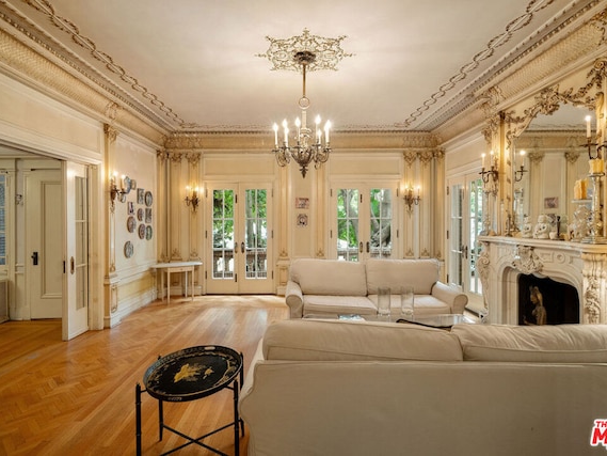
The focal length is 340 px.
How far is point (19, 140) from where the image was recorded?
3177mm

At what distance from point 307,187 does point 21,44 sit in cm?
452

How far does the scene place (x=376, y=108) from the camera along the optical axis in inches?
202

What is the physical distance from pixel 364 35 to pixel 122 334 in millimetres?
4402

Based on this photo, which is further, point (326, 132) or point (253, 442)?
point (326, 132)

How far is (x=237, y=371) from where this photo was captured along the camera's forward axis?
1.92 meters

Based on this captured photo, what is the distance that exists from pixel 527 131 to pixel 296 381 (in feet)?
12.3

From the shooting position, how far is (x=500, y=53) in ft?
11.5

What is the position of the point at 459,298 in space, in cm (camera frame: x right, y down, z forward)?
(172, 78, 376)

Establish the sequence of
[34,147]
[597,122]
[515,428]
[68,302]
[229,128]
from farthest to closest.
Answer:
[229,128]
[68,302]
[34,147]
[597,122]
[515,428]

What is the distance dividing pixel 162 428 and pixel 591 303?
3378 mm

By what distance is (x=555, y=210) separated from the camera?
3327mm

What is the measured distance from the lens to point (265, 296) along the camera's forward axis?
6557mm

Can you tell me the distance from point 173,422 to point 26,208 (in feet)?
14.0

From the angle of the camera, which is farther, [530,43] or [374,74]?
[374,74]

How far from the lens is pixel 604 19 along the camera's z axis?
264 cm

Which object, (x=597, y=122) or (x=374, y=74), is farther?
(x=374, y=74)

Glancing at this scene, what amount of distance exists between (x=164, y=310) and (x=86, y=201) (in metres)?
2.08

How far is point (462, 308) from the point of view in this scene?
3.76m

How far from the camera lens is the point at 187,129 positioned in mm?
6228

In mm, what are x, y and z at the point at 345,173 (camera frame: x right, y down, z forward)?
(807, -1062, 6601)

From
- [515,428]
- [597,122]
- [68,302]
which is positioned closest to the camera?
[515,428]

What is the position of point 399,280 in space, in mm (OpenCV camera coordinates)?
(1235, 673, 4370)
